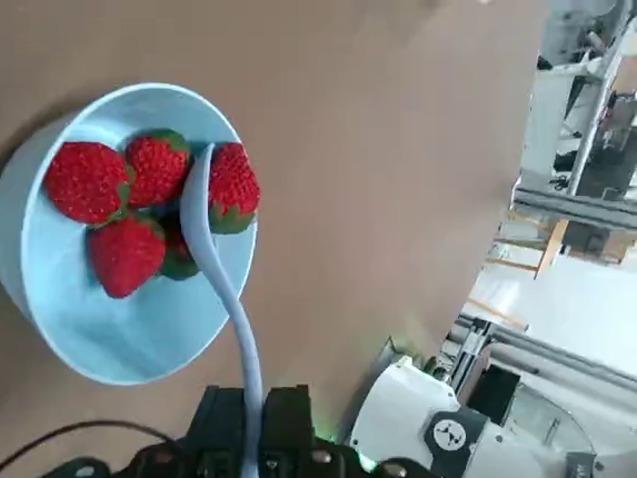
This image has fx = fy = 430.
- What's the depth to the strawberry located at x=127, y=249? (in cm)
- About 17.9 centimetres
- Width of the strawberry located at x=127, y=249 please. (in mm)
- About 32 millimetres
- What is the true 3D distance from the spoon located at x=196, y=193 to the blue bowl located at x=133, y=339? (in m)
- About 0.077 metres
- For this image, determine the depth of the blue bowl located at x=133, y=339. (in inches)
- About 8.0 inches
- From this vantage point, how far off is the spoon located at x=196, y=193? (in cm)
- About 17.8 centimetres
